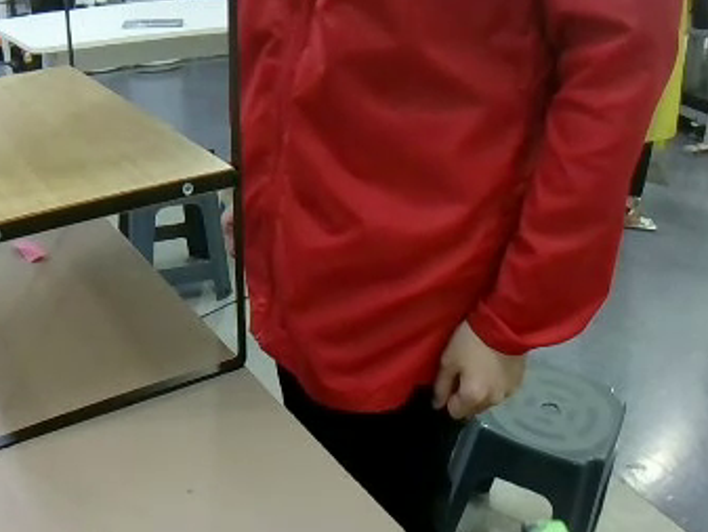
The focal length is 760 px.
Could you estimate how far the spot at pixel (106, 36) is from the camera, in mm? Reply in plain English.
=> In this image, the depth of the spot at pixel (106, 36) is roughly 1789 mm.
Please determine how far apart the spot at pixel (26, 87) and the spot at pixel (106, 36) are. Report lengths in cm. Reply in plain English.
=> Measured in 3D, the distance from the spot at pixel (26, 87) to the spot at pixel (106, 36) is 120.4 cm.
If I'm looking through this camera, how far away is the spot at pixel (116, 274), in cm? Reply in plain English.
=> Looking through the camera, the spot at pixel (116, 274) is about 70.3 cm away.
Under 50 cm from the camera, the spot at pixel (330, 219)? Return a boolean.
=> False
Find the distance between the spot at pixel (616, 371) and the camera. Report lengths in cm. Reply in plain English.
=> Along the camera's viewing axis, the spot at pixel (616, 371) is 216.8 cm out.
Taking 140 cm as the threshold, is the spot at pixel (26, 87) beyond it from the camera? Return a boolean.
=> False
